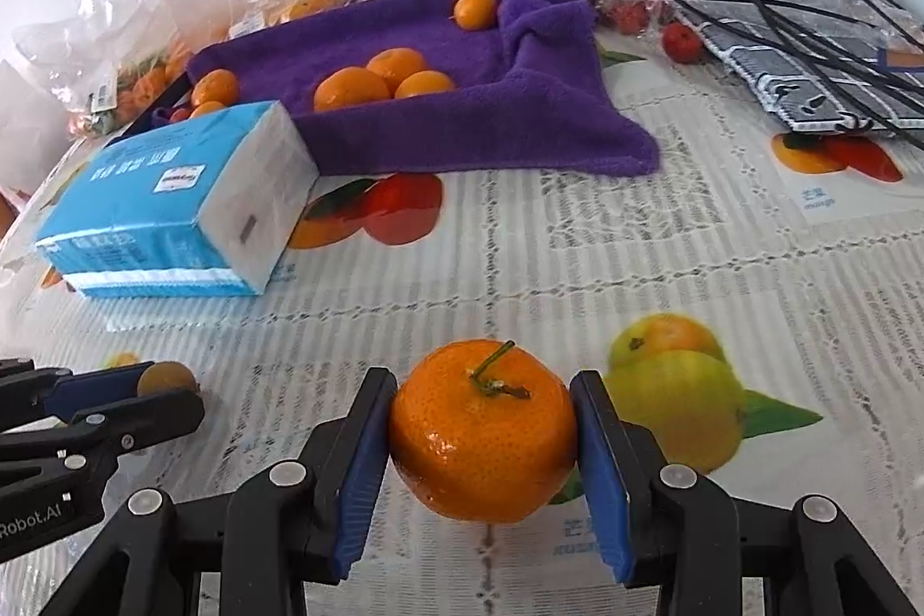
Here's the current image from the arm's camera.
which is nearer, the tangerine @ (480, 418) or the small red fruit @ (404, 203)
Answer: It looks like the tangerine is nearer.
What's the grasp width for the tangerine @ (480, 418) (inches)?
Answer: The tangerine @ (480, 418): about 1.6 in.
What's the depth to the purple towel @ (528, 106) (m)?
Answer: Its depth is about 0.217 m.
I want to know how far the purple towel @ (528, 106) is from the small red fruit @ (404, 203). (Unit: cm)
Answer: My estimate is 7.4 cm.
